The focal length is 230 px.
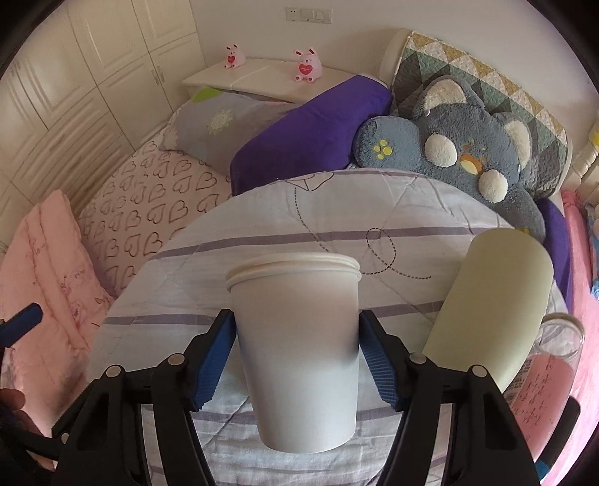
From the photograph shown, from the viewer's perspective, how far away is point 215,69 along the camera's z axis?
94.8cm

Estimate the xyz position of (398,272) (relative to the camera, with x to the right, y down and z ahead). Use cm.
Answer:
(7.6, 1.2, 15.9)

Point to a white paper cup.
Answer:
(298, 347)

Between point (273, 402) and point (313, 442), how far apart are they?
1.12 inches

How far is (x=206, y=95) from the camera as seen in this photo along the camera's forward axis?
793mm

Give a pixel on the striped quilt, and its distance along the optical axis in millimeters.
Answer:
(337, 209), 183 millimeters

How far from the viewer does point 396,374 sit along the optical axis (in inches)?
2.67

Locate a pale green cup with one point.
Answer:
(493, 310)

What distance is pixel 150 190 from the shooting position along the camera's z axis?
2.617ft

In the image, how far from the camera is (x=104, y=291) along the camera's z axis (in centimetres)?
48.8

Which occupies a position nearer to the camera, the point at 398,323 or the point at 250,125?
the point at 398,323

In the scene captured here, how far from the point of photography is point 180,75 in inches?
43.66

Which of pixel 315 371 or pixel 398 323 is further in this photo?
pixel 398 323

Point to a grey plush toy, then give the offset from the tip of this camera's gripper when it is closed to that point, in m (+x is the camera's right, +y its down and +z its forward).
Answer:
(460, 149), offset (0.436, -0.321, 0.318)

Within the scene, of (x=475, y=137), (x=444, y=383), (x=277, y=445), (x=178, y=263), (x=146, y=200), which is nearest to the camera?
(x=444, y=383)

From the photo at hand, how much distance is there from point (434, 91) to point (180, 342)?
0.768 m

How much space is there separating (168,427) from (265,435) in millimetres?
66

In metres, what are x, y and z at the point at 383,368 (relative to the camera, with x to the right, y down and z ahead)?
(0.035, 0.044, 0.079)

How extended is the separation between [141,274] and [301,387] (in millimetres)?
170

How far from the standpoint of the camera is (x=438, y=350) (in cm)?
10.1

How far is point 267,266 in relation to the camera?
0.307 feet

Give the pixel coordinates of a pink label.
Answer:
(543, 369)

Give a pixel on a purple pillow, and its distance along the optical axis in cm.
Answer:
(303, 126), 45.1 cm
